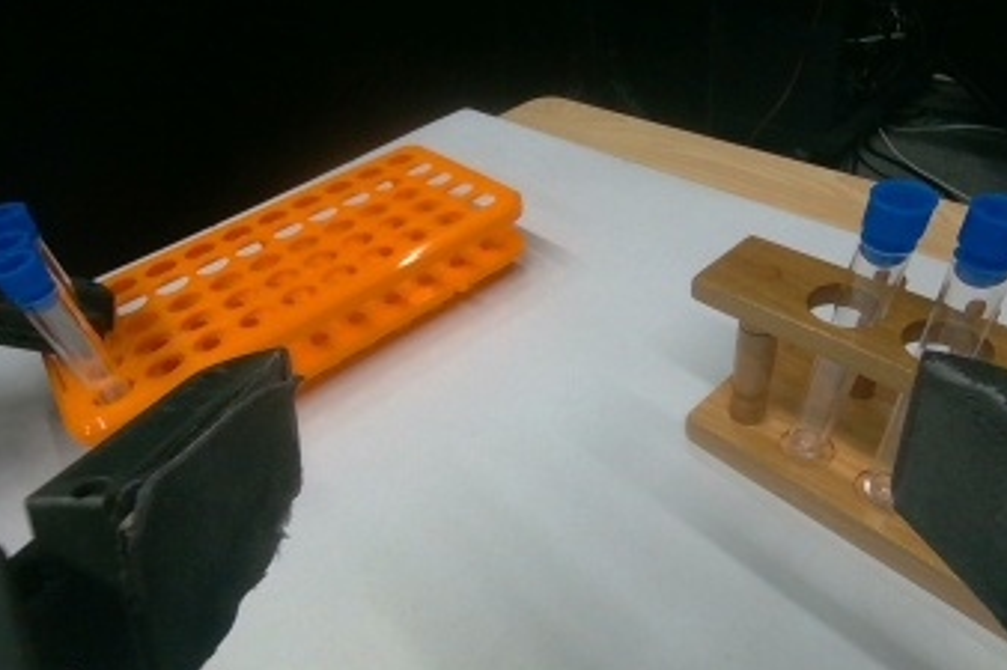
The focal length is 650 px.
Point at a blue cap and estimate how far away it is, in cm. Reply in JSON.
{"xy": [1005, 218], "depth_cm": 15.6}
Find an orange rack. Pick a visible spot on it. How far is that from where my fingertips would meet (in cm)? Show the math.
Where the fingertips would meet: pixel (580, 379), depth ≈ 11.2 cm
Orange rack: pixel (314, 275), depth ≈ 32.9 cm
Ahead = object depth - fingertip depth = 32.9 - 11.2 = 21.7 cm
Right of the fingertips ≈ -11.8 cm
Down from the fingertips ≈ -4.0 cm
Straight-line distance = sqrt(ahead^2 + right^2 + down^2) = sqrt(21.7^2 + (-11.8)^2 + (-4.0)^2) = 25.0 cm
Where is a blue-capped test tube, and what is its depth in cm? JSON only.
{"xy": [901, 201], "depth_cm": 16.9}
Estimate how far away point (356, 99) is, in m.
1.213
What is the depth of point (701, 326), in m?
0.330
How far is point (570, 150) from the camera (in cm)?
50.7
